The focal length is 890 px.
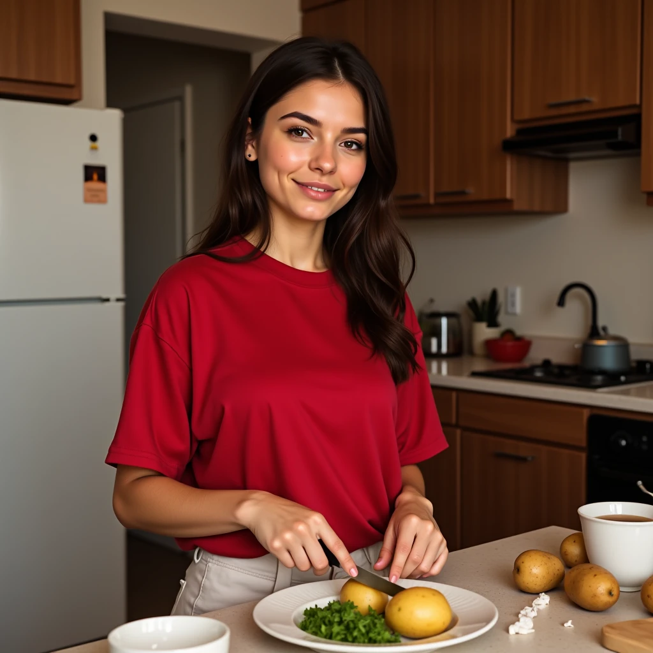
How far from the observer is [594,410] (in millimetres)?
2619

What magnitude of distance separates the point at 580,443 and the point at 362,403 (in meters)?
1.51

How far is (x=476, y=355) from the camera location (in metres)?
3.72

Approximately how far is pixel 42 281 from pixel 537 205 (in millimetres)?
1784

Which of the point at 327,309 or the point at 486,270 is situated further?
the point at 486,270

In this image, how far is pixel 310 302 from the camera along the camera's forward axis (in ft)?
4.73

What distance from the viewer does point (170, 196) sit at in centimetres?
468

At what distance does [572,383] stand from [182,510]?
181 cm

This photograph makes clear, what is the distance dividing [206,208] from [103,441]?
72.0 inches

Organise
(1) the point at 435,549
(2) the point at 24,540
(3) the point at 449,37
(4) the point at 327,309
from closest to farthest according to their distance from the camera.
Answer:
(1) the point at 435,549 < (4) the point at 327,309 < (2) the point at 24,540 < (3) the point at 449,37

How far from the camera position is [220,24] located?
3.71m

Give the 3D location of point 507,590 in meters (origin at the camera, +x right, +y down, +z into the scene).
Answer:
(0.23, 0.34, 1.14)

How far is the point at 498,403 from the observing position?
115 inches

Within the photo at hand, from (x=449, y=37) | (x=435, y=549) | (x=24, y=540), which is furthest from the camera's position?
(x=449, y=37)

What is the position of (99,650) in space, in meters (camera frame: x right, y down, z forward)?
(-0.25, 0.36, 0.97)

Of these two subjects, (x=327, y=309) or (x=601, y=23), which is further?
(x=601, y=23)

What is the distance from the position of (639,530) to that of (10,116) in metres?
2.33

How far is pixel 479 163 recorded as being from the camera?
3.29 metres

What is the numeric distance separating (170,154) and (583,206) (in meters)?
2.29

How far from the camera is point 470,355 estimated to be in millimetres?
3779

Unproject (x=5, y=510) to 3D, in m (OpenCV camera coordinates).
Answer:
(-1.00, 0.57, 2.76)

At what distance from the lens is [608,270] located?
10.7ft
